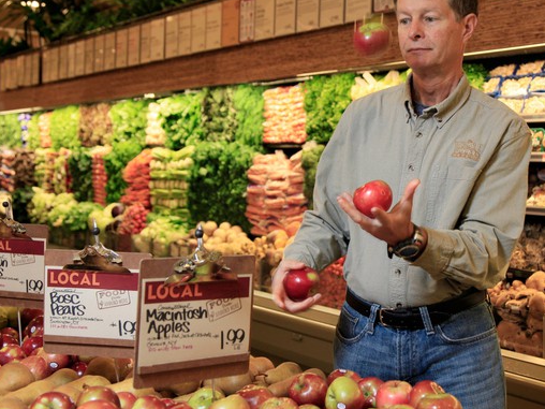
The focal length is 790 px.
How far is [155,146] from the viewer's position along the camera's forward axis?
768 centimetres

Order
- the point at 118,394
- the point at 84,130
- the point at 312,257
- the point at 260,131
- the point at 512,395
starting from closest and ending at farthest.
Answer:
the point at 118,394, the point at 312,257, the point at 512,395, the point at 260,131, the point at 84,130

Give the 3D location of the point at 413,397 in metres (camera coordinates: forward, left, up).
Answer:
(1.78, -0.32, -0.43)

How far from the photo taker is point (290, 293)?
2.08 metres

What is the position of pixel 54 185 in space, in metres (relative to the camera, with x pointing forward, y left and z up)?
(9.57, 2.65, 0.23)

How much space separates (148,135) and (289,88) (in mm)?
2130

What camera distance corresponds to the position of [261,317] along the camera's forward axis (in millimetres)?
4654

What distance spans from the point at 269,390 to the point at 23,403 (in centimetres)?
58

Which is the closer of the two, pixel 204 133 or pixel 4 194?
pixel 204 133

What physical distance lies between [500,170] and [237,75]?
13.2 feet

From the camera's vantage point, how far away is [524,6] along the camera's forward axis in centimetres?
376

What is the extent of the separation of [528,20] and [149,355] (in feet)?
9.07

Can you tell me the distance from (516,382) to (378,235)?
1921 mm

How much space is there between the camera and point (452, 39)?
6.98ft

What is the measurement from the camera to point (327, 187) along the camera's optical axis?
2.42 metres

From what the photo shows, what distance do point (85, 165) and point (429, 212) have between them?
22.8 feet

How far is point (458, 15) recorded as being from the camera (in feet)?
7.00

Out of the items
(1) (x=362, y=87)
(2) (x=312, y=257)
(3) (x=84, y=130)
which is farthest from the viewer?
(3) (x=84, y=130)

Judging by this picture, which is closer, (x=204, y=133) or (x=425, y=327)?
(x=425, y=327)

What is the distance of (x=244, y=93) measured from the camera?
6066 millimetres

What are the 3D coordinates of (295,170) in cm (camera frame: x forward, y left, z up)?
(558, -16, 24)

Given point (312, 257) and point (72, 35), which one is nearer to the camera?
point (312, 257)

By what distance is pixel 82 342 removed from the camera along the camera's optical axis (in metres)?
2.10
